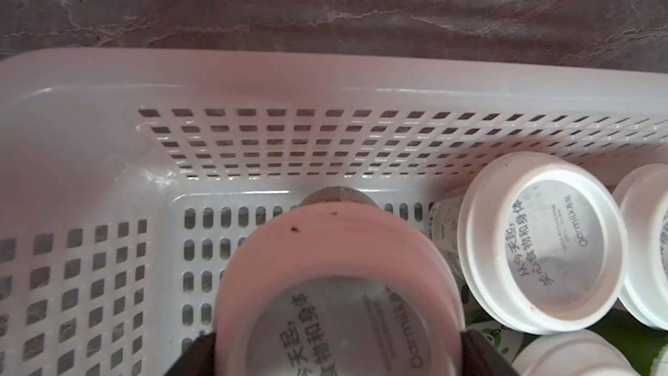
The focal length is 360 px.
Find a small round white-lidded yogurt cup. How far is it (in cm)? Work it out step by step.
Pixel: (527, 232)
Endpoints: (473, 293), (609, 193)
Apparent size = sqrt((609 - 473)^2 + (293 - 193)^2) = 169 px
True size: about 6.9 cm
Distance = focal length * true size / apparent size = 360 * 6.9 / 169 = 14.7 cm
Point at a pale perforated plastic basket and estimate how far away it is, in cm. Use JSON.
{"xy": [89, 221], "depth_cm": 14.0}
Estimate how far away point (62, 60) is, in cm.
10.0
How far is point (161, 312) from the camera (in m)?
0.186
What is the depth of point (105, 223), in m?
0.149
